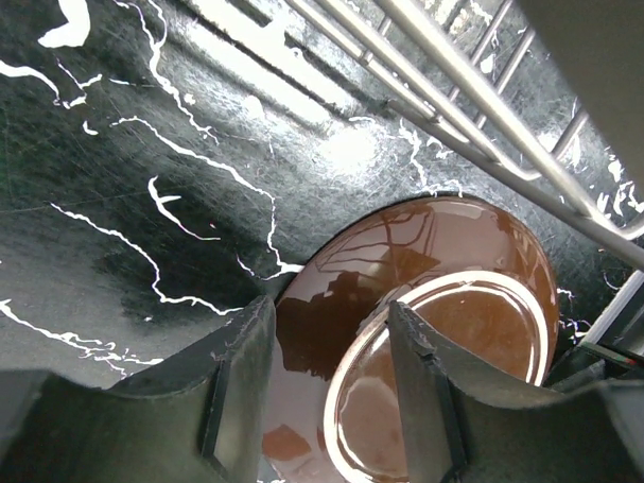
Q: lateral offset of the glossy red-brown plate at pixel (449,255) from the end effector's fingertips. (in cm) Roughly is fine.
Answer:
4 centimeters to the right.
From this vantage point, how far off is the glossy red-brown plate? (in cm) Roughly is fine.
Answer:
16 centimeters.
